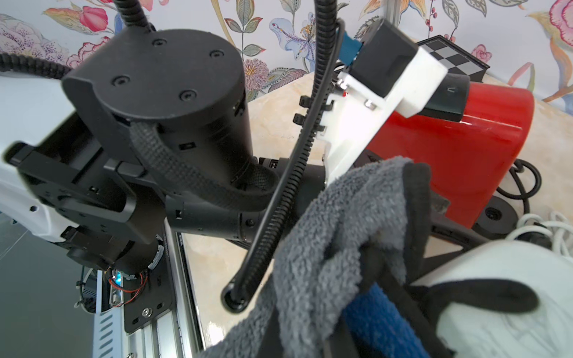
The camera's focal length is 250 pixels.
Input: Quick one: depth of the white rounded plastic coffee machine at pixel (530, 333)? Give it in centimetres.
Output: Looks like 9.7 centimetres.
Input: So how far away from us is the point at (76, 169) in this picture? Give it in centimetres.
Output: Somewhere near 15.4 centimetres.
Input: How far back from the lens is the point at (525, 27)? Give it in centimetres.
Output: Depth: 43.3 centimetres.
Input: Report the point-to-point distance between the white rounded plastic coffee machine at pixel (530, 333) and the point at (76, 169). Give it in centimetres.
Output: About 23.8 centimetres apart.
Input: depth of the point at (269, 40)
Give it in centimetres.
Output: I'd say 60.8 centimetres.
